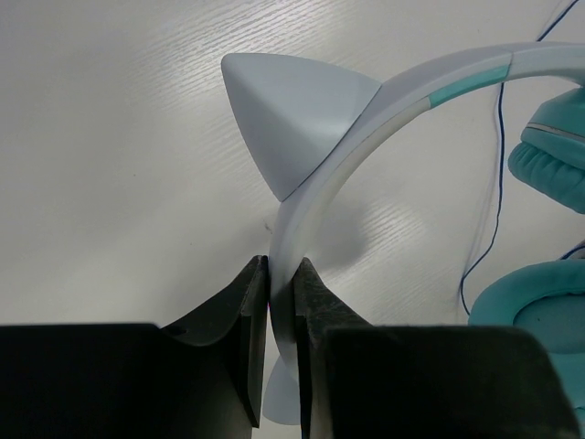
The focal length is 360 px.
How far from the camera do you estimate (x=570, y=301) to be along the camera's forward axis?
0.17 m

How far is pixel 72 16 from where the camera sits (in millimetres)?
226

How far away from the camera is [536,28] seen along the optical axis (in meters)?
0.32

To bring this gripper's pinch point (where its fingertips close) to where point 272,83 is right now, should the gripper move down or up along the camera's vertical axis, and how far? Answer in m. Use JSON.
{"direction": "up", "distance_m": 0.057}

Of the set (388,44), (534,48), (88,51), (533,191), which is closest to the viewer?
(534,48)

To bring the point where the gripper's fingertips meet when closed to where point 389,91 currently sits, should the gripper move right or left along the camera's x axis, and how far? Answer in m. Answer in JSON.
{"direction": "right", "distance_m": 0.033}

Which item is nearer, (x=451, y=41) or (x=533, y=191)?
(x=451, y=41)

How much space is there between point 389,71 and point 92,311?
0.29 meters

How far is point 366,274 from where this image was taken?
0.31m

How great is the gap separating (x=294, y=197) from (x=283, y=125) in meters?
0.02

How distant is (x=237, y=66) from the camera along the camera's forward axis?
107 mm

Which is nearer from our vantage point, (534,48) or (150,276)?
(534,48)

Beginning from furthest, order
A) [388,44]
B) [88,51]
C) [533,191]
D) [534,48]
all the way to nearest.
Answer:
[533,191] > [388,44] > [88,51] > [534,48]

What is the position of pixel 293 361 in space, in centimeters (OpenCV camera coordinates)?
(0.0, 5.0, 13.0)

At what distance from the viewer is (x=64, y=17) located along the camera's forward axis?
0.23 metres

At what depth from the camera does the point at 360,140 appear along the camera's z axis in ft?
0.33

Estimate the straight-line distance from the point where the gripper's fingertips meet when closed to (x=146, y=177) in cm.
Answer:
15.0

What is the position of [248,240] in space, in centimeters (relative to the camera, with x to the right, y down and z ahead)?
(-3.6, 1.2, 27.7)

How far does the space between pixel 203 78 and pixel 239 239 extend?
0.12 metres

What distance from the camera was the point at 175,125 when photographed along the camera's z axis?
25.2 centimetres

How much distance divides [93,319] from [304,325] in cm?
23.4

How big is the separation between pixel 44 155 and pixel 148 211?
0.242 feet

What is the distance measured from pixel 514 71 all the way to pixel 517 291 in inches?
4.91

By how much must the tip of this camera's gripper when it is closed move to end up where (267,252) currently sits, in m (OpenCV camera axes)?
(-0.016, 0.006, 0.133)

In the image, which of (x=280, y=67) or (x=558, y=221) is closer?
(x=280, y=67)

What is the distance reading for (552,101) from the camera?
0.12 m

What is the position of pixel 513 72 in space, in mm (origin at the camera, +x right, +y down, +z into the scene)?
(59, -41, 96)
